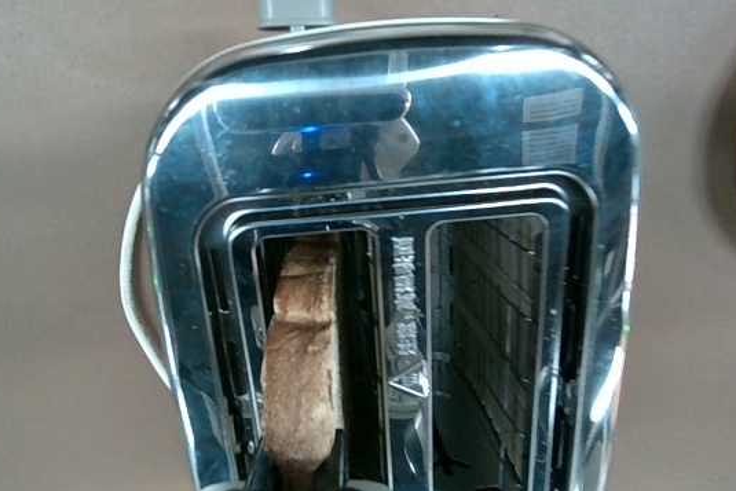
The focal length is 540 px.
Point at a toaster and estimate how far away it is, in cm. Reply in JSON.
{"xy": [442, 117], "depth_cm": 14.6}
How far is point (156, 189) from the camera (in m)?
0.150
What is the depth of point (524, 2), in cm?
30.8
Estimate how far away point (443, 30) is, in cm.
14.3
